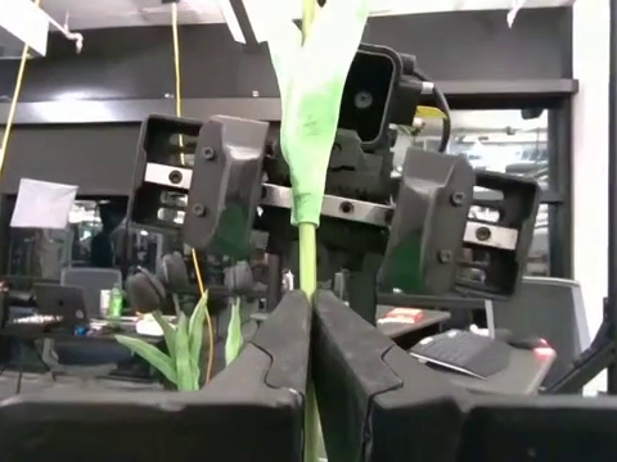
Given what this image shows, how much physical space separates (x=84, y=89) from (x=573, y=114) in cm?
362.9

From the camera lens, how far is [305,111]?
0.380 ft

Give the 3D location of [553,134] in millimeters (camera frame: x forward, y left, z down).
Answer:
(3302, -1843, -734)

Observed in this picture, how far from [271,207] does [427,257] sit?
0.07 metres

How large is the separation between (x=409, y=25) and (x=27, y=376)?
4.06m

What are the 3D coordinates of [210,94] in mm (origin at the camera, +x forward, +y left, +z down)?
(3199, 771, -1067)

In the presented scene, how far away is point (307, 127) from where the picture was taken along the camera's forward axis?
0.380ft

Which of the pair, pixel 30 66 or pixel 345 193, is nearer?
pixel 345 193

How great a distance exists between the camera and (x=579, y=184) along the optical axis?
299.2cm

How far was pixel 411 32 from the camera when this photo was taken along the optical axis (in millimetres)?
3229

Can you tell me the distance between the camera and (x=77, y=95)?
10.318 feet

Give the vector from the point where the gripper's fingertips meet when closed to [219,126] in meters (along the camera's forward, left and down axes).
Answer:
(0.060, 0.038, -0.063)

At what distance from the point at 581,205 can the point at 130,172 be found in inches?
129.40

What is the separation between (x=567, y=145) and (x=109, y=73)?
349.3cm

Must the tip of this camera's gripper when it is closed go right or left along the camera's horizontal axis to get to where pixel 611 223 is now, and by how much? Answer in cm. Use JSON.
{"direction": "right", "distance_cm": 43.2}

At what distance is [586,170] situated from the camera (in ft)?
9.46

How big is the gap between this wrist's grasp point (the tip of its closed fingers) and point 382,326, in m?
1.13

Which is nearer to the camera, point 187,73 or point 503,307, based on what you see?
point 503,307

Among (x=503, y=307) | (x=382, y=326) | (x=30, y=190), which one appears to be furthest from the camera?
(x=30, y=190)

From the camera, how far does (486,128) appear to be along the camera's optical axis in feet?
11.27

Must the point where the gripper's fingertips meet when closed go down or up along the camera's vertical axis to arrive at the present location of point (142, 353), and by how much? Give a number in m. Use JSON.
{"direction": "down", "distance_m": 0.108}

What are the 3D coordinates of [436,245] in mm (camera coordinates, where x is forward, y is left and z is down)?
(168, -50, 6)

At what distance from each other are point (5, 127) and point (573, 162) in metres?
4.24

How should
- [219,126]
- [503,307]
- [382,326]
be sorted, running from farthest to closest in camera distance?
[503,307]
[382,326]
[219,126]

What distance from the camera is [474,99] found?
3.22 meters

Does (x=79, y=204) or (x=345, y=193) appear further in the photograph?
(x=79, y=204)

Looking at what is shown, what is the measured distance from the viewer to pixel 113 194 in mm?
3157
